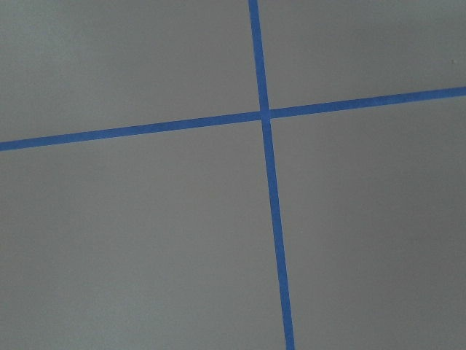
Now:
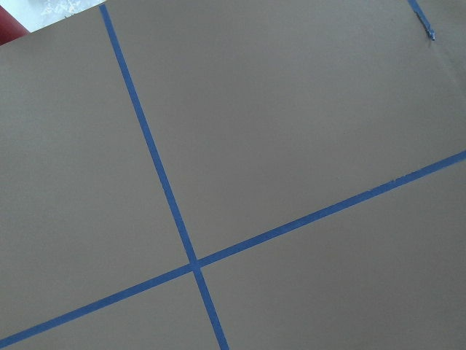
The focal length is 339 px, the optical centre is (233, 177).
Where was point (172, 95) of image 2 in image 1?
out of view
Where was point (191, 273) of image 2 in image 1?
[259, 121]
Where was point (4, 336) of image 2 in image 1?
[45, 134]
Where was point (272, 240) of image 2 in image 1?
[357, 111]
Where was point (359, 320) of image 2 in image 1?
[421, 215]
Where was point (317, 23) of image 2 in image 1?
out of view
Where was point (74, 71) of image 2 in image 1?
out of view
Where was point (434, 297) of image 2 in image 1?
out of view
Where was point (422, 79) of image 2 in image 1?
out of view
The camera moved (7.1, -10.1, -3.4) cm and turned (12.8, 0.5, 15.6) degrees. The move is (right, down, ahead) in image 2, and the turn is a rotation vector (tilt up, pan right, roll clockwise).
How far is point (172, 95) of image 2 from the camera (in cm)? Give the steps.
Match in image 1: out of view, so can't triangulate
Depth by eye ≈ 46.1 cm
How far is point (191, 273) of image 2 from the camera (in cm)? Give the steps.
Match in image 1: (259, 121)
Lens distortion: small
With the camera's turn undone = (259, 121) rotated by (-12.8, -0.5, -15.6) degrees = (250, 192)
Shift in y = 192 − 273 = -81 px
Pixels from centre = 192 − 177 = 15 px
Depth = (focal length × move down − pixels from centre × move ahead) ÷ shift = (339 × (-10.1) − 15 × (-3.4)) ÷ (-81) = (-3423.9 − (-51)) ÷ (-81) = -3372.9 ÷ (-81) = 41.6 cm
